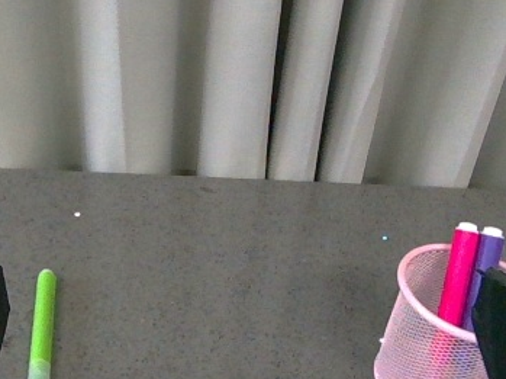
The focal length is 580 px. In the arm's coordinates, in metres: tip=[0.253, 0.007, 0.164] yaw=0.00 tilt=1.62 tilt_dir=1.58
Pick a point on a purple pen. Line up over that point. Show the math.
Purple pen: pixel (490, 240)
Going straight down, the gripper lands: below the picture
Gap right in the picture ≈ 0.187 m
Gap up in the picture ≈ 0.219 m
Picture right, in the arm's axes = (cos(yaw), sin(yaw)) = (cos(0.00), sin(0.00)) = (1.000, 0.000)
Picture up, in the arm's axes = (-sin(yaw), cos(yaw)) = (0.000, 1.000)
Move = gap right × picture right + gap up × picture up = 0.187 × (1.000, 0.000) + 0.219 × (0.000, 1.000) = (0.187, 0.219) m
Target = tip + move = (0.253, 0.007) + (0.187, 0.219) = (0.440, 0.226) m
Distance to move = √(0.187² + 0.219²) = 0.288 m
Already lined up (within 0.02 m)? 0.288 ≥ 0.02, so no
